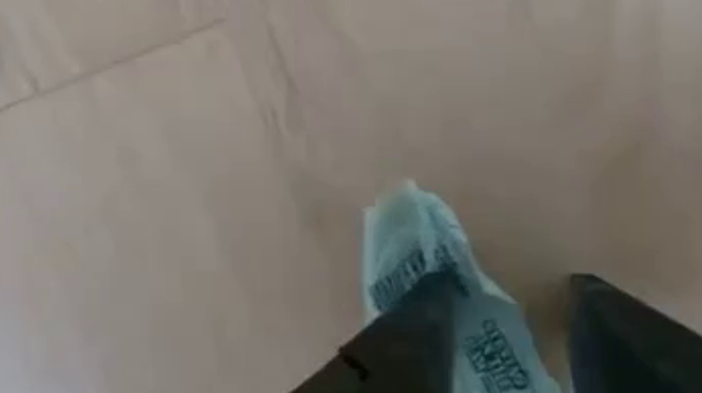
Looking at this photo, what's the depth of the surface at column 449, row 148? 0.104 m
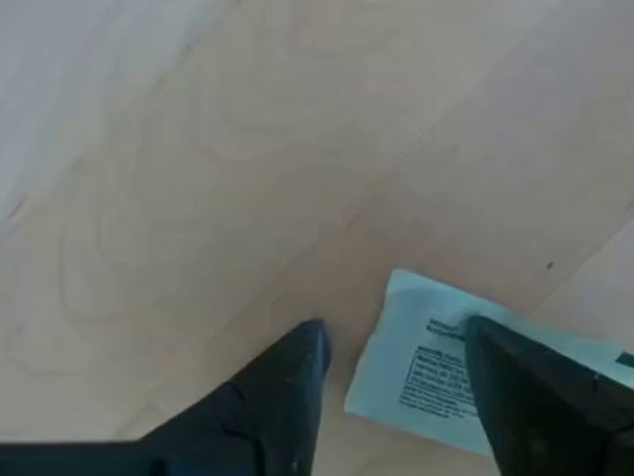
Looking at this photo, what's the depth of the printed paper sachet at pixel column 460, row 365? 0.101 m
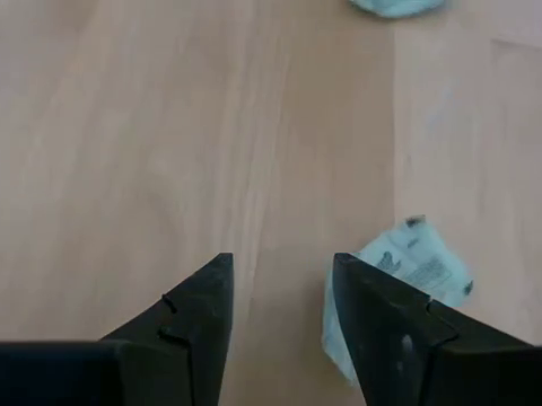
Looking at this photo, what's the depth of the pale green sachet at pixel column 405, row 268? 0.130 m
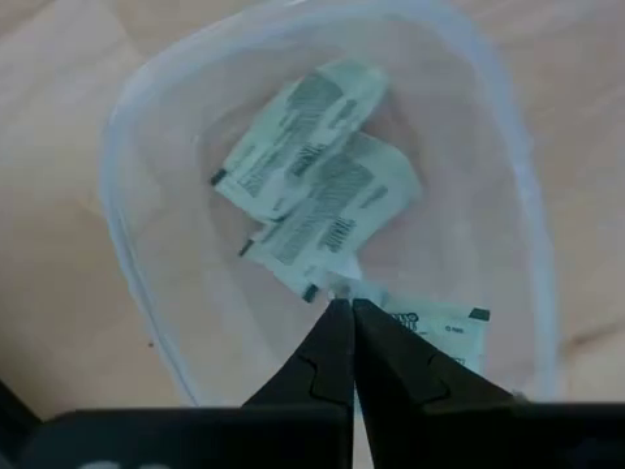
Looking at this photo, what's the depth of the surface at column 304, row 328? 0.154 m
